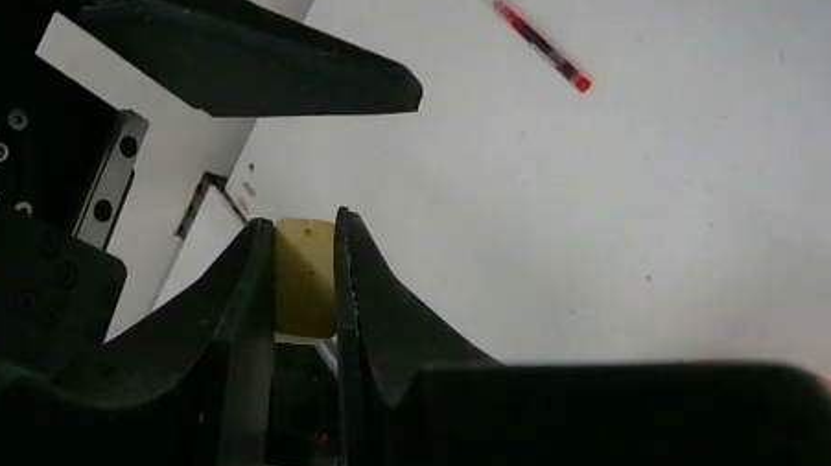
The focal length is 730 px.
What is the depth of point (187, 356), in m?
0.08
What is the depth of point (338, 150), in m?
0.69
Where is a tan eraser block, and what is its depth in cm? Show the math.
Position in the image: (304, 275)
Opposite edges: (305, 220), (305, 343)
Span in the image = 343 - 220 = 123 px
Real span ≈ 2.3 cm
Depth = focal length · real span / span in the image = 730 · 2.3 / 123 = 13.7 cm
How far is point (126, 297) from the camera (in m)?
0.90
